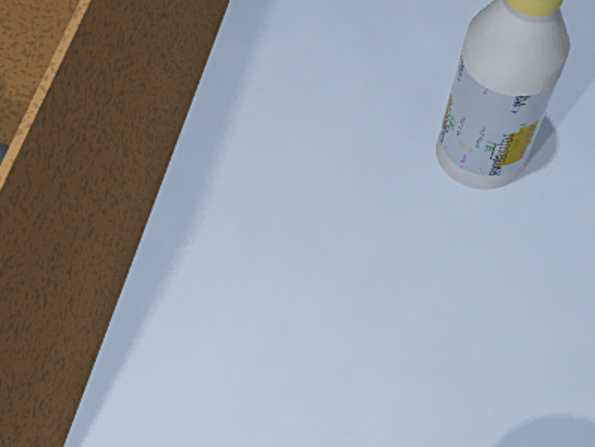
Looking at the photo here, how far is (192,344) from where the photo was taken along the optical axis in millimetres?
580

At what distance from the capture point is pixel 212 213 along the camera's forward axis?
2.055 feet

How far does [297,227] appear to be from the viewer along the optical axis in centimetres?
62.4

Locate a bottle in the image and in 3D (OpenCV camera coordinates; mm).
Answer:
(505, 77), at (110, -78, 556)

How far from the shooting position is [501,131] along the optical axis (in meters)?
0.594
